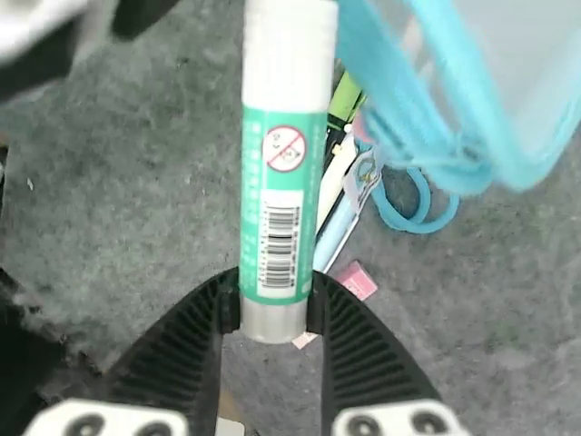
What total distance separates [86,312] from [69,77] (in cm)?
13.6

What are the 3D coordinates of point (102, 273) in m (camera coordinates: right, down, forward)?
(-0.117, 0.033, 0.245)

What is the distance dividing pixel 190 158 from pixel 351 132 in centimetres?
9.2

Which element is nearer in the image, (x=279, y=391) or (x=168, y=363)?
(x=168, y=363)

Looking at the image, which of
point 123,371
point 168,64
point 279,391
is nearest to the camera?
point 123,371

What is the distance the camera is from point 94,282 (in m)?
0.246

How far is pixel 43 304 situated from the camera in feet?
0.814

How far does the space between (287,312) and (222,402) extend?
0.181 metres

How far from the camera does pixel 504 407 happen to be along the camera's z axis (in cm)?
26.7

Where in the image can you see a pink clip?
(351,281)

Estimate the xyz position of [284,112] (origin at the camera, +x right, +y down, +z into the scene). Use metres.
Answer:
(-0.004, -0.026, 0.100)

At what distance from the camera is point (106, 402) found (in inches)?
3.03

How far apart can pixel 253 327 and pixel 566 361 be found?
24.0 cm

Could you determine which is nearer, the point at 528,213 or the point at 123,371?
the point at 123,371

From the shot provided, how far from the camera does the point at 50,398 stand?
258 millimetres

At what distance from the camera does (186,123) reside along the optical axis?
0.227m

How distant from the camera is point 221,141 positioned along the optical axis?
0.229 meters

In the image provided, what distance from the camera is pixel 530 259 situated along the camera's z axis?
24.8cm
